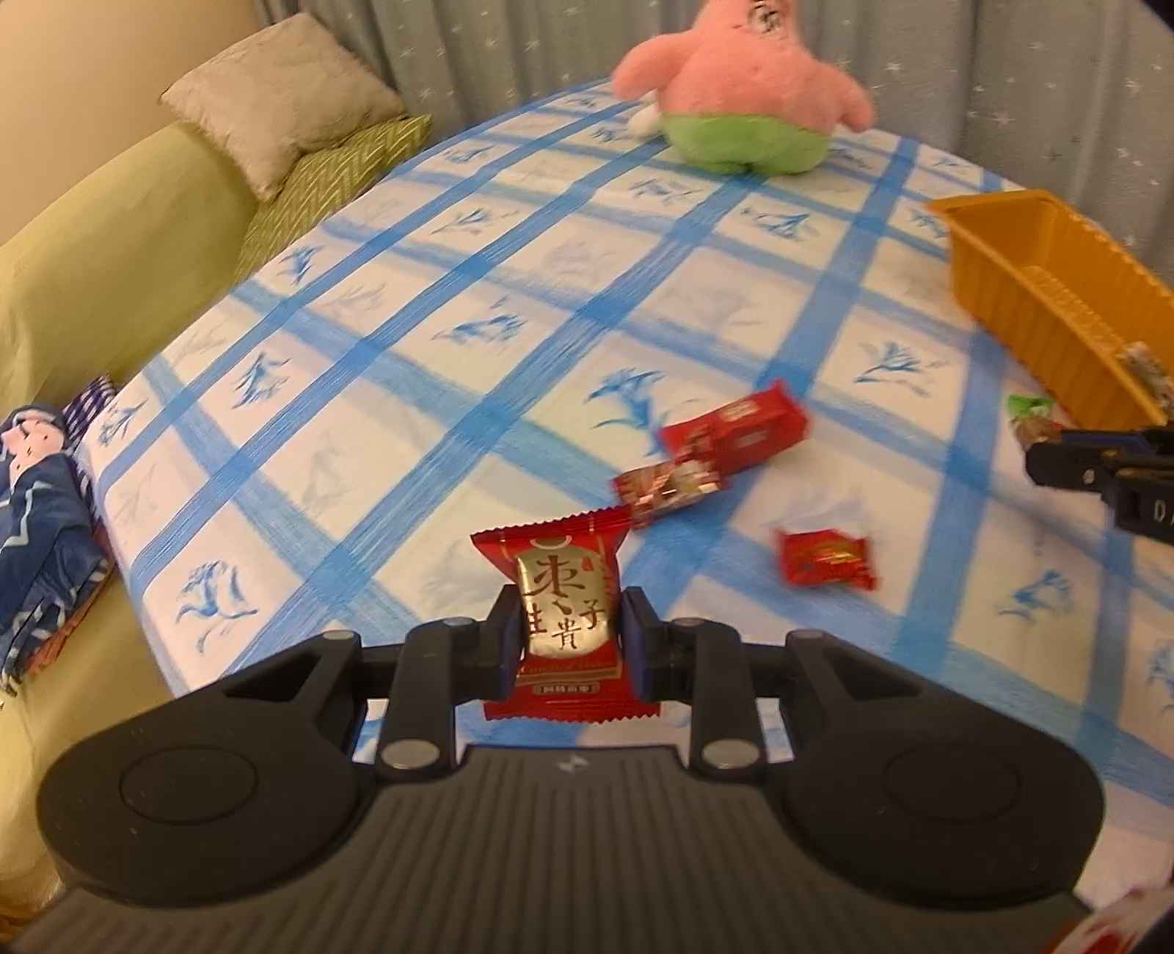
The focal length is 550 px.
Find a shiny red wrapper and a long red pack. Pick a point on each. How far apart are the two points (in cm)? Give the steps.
Shiny red wrapper: pixel (671, 492), depth: about 22.8 cm
Long red pack: pixel (734, 432), depth: about 23.1 cm
Offset across the image: about 3.9 cm
Depth offset = 23.1 - 22.8 = 0.3 cm
Distance = sqrt(offset across the image^2 + depth offset^2) = sqrt(3.9^2 + 0.3^2) = 3.9 cm
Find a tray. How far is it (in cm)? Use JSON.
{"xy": [1026, 294], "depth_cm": 22.7}
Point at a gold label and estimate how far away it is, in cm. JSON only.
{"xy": [564, 580], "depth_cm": 14.6}
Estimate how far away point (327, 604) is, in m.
0.231
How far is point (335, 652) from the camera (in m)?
0.086
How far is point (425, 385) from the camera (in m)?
0.310
